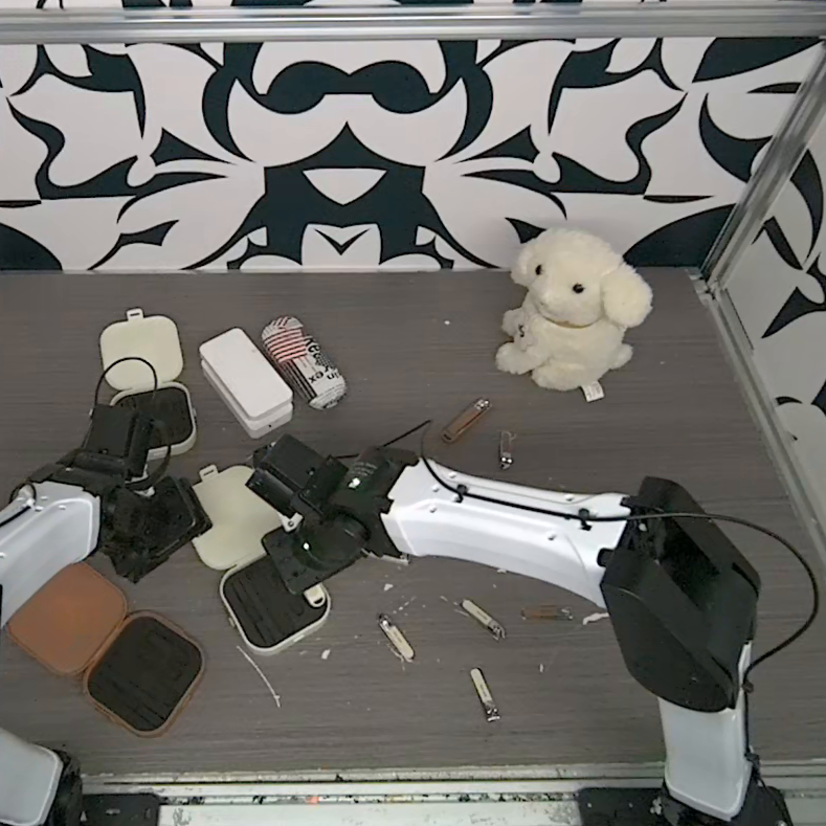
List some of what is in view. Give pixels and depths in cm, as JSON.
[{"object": "cream case", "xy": [142, 352], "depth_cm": 111.3}, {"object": "white rectangular box", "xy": [230, 359], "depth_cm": 106.4}, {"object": "flag pattern can", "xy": [287, 340], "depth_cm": 110.3}]
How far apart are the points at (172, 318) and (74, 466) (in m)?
0.416
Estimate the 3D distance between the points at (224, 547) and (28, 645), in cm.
23.4
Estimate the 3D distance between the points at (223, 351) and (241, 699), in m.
0.440
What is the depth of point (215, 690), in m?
0.847
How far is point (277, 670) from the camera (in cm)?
85.8
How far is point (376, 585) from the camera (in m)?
0.918
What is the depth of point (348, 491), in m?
0.642
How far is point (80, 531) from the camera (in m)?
0.629
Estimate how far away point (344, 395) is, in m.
1.064
